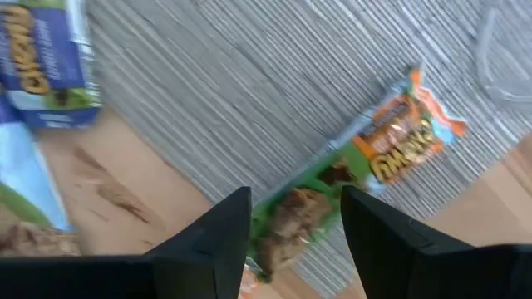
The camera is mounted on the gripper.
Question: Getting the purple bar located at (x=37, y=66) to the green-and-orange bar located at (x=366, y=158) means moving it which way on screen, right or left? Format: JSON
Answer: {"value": "right"}

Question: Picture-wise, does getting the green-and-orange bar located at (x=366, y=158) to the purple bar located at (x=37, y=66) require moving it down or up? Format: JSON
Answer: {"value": "up"}

